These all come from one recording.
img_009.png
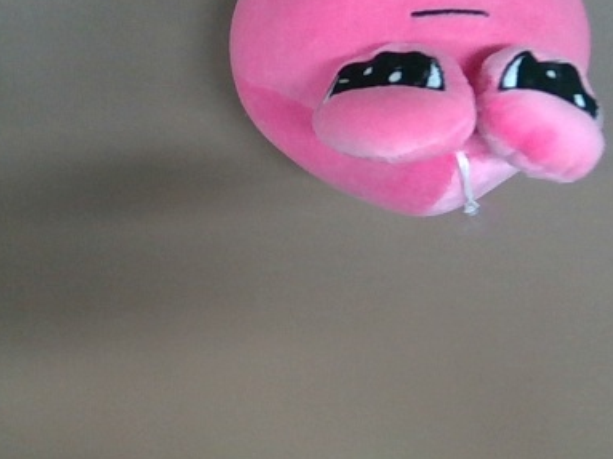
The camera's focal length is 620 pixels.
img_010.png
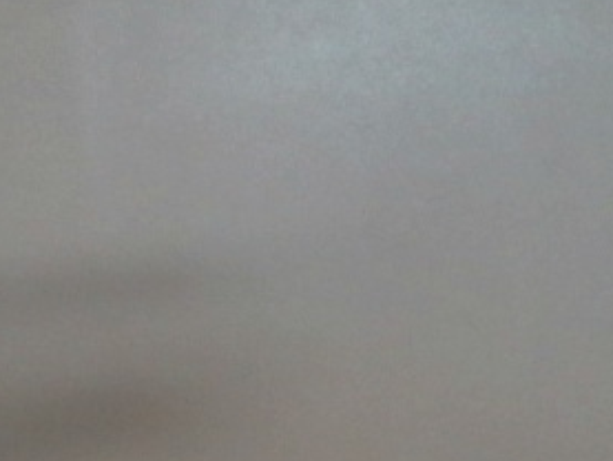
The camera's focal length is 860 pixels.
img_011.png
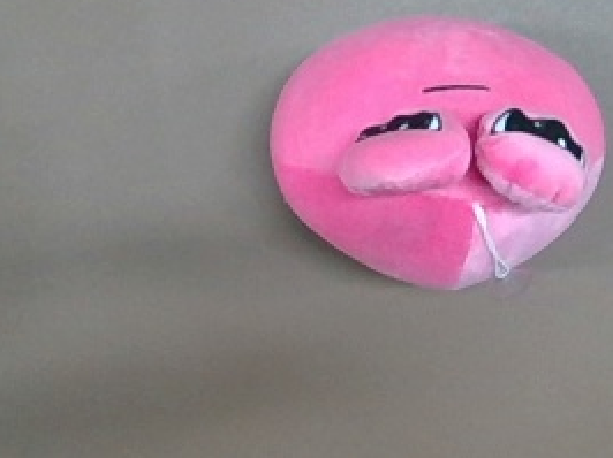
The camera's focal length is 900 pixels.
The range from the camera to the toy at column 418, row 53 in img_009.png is 10.0 inches.
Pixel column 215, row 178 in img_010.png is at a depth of 23.8 inches.
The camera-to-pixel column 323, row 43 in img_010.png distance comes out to 23.6 inches.
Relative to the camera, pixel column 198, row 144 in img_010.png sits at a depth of 23.6 inches.
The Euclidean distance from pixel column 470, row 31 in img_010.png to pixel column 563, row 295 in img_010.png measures 7.7 inches.
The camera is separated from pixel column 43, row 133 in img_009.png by 16.8 inches.
